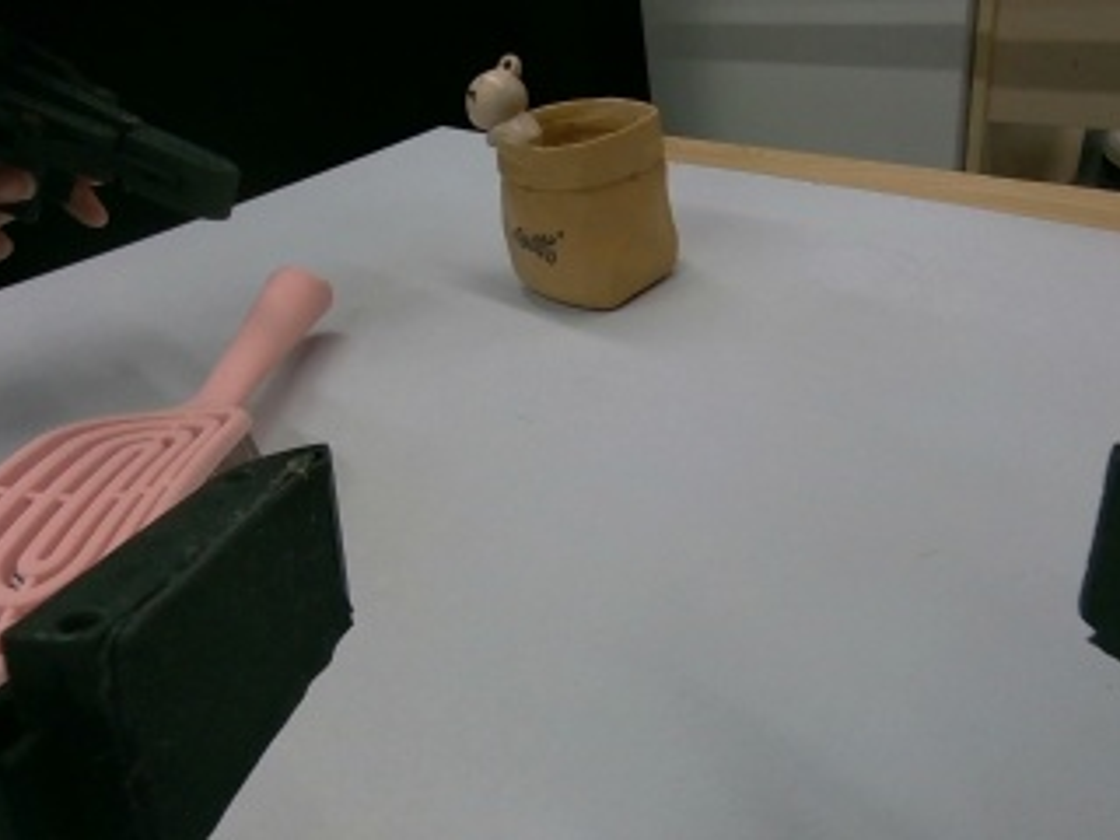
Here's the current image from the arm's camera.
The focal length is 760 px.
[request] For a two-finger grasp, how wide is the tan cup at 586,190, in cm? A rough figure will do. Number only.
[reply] 7
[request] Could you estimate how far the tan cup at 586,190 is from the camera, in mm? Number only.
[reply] 317
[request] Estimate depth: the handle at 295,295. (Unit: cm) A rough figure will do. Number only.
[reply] 35
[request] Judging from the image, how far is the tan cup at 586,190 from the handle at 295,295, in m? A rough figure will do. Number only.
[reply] 0.14
